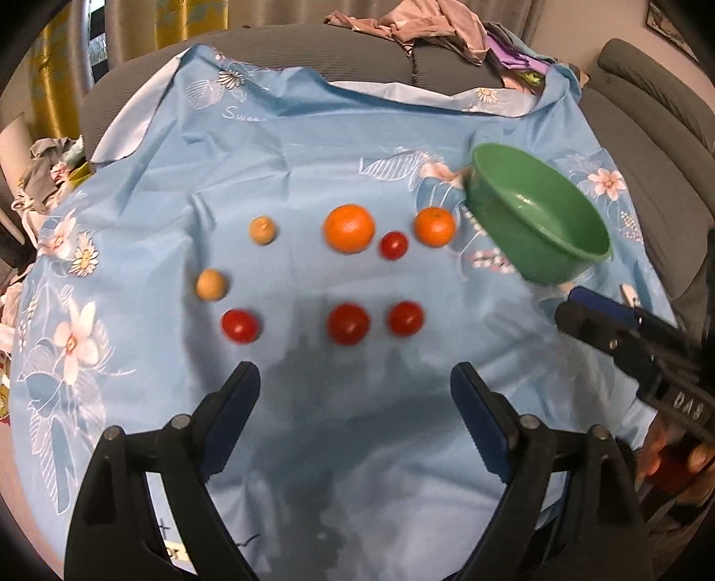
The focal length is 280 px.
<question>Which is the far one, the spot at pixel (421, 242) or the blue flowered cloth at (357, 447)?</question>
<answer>That's the spot at pixel (421, 242).</answer>
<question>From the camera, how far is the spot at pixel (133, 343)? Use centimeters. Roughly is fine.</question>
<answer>It's roughly 17cm from the lens.</answer>
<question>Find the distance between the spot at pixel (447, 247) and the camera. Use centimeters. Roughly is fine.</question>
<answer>I'd say 27cm.</answer>
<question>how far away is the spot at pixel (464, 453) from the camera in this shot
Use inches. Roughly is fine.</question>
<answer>6in from the camera.</answer>
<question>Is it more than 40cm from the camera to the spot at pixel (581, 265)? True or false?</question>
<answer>false</answer>
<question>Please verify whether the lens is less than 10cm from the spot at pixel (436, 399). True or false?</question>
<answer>false</answer>
